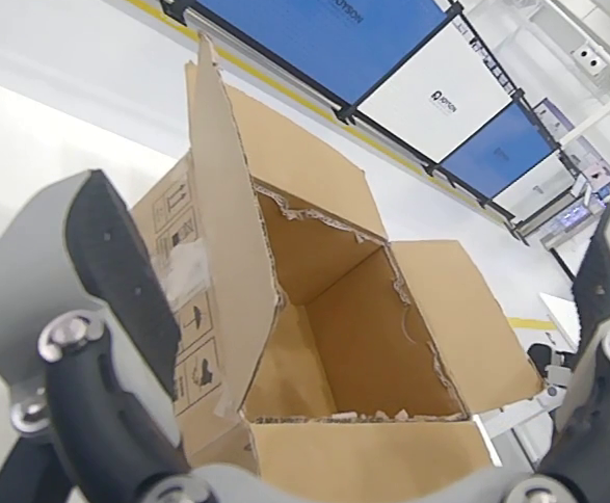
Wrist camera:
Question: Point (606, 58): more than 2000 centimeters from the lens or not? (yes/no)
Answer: No

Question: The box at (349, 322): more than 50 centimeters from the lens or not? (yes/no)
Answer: Yes

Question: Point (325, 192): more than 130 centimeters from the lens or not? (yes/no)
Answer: No

